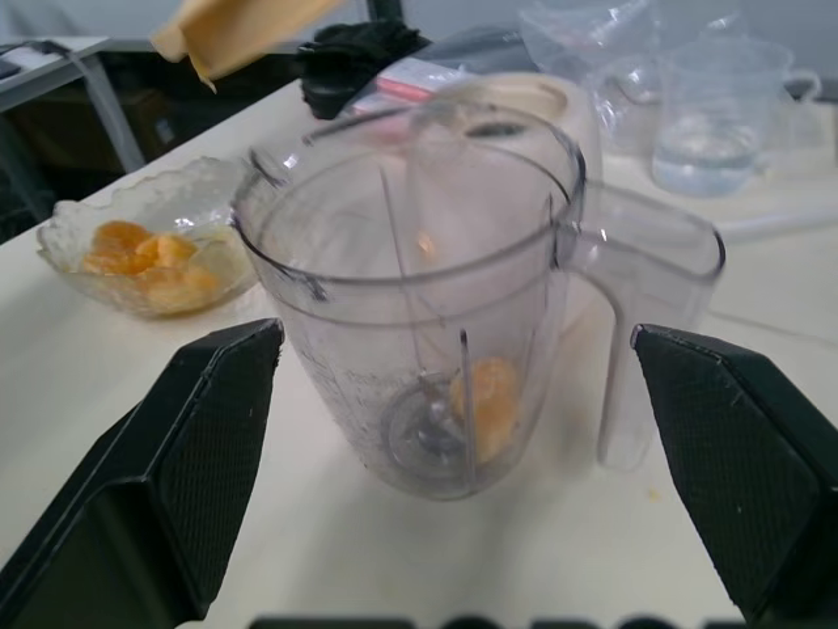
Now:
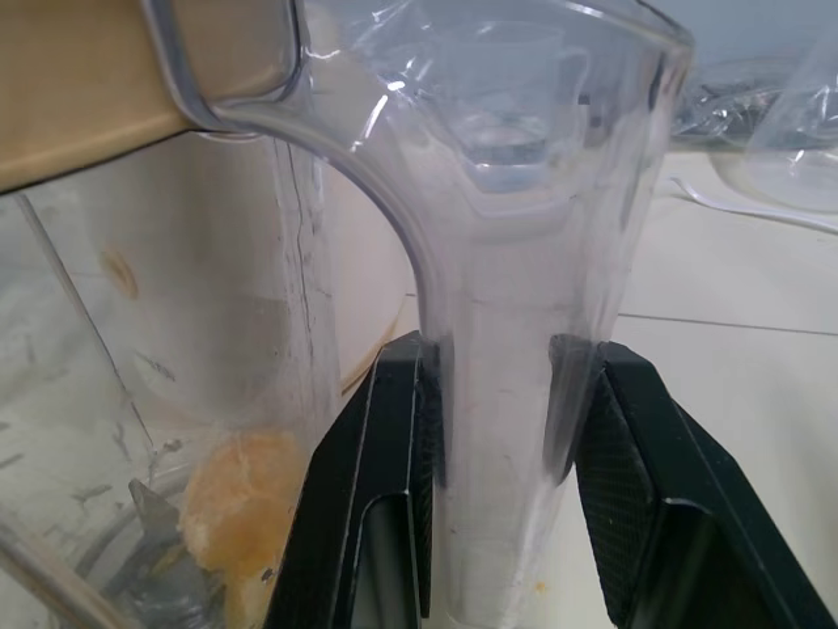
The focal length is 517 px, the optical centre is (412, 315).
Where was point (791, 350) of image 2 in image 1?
out of view
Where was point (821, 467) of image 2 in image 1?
out of view
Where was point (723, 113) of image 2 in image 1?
out of view
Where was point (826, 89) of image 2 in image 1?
out of view
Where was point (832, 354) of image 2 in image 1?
out of view
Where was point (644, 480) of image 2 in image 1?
on the gripper
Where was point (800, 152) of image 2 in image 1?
out of view
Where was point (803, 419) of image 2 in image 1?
out of view
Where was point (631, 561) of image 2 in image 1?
on the gripper
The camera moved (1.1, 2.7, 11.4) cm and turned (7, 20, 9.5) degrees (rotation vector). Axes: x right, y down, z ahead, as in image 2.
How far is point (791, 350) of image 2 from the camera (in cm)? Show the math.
In image 1: out of view, so can't triangulate
Depth by eye ≈ 24.3 cm
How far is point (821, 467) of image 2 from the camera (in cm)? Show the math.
In image 1: out of view, so can't triangulate
Depth by eye ≈ 19.1 cm
